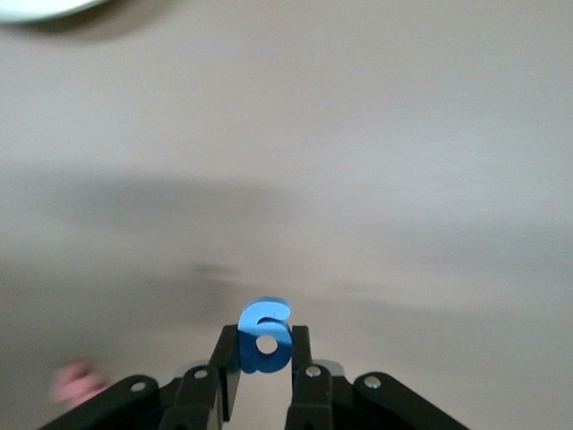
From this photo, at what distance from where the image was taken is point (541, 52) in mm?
225

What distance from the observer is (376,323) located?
0.784 feet

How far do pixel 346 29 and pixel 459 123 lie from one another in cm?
9.6

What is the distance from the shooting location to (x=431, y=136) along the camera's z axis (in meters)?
0.229

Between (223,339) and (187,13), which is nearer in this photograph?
(223,339)

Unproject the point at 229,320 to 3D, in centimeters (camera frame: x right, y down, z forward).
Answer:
(-4.0, 7.1, 23.7)

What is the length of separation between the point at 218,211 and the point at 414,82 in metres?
0.155

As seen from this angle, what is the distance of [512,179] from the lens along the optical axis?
0.232 metres

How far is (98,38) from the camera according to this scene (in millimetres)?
221

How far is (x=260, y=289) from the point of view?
23.6cm

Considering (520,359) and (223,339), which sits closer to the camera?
(223,339)

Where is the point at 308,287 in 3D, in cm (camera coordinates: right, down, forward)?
(1.3, 4.8, 23.6)

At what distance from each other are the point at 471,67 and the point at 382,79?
5.9cm

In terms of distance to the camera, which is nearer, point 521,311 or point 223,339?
point 223,339

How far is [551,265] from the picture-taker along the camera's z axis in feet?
0.778

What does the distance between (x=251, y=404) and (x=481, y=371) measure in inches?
6.47

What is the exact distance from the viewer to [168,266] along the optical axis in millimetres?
234
